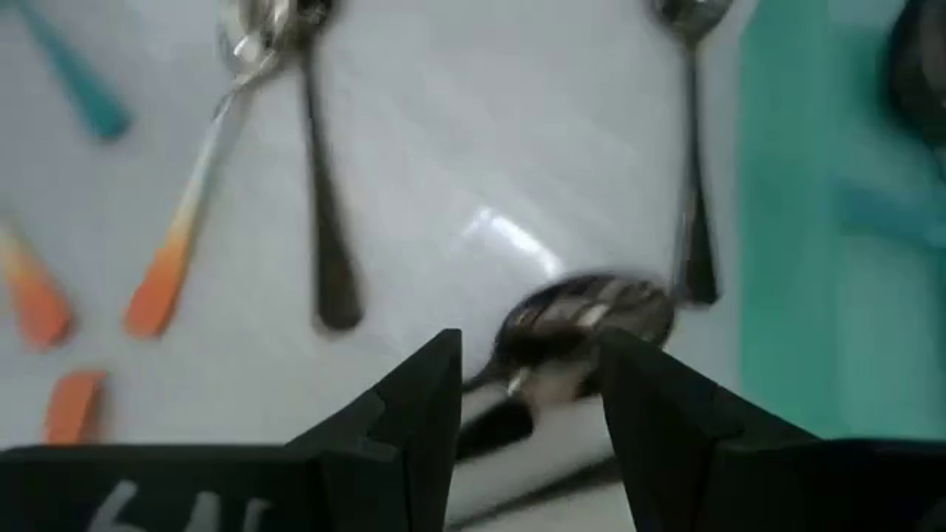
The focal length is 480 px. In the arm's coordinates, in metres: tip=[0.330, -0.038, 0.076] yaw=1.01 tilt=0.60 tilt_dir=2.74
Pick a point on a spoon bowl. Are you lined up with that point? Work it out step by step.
Spoon bowl: at (584, 318)
Spot straight below the gripper: (527, 360)
Gap right in the picture: about 0.020 m
Gap up in the picture: about 0.014 m
Picture right, in the arm's axes = (cos(yaw), sin(yaw)) = (cos(1.01), sin(1.01)) = (0.532, 0.847)
Picture up, in the arm's axes = (-sin(yaw), cos(yaw)) = (-0.847, 0.532)
Move = gap right * picture right + gap up * picture up = 0.020 * (0.532, 0.847) + 0.014 * (-0.847, 0.532) = (-0.001, 0.024) m
Goal = tip + move = (0.330, -0.038) + (-0.001, 0.024) = (0.329, -0.014) m
Length of the move = sqrt((-0.001)^2 + 0.024^2) = 0.024 m
Lined up (within 0.02 m)? 0.024 >= 0.02, so no
